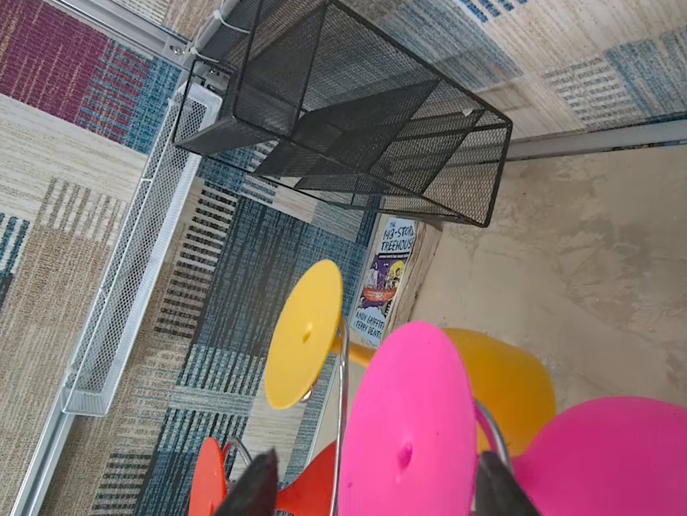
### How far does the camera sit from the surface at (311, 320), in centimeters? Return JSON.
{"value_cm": 22.9}

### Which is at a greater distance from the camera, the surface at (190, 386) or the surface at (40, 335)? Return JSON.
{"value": "surface at (190, 386)"}

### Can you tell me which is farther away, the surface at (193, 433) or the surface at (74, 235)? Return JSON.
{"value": "surface at (193, 433)"}

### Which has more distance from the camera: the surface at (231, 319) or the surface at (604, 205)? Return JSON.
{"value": "surface at (231, 319)"}

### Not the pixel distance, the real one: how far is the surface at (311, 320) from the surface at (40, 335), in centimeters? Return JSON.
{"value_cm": 58.9}

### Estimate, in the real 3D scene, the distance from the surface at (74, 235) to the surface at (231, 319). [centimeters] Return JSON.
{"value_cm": 26.8}

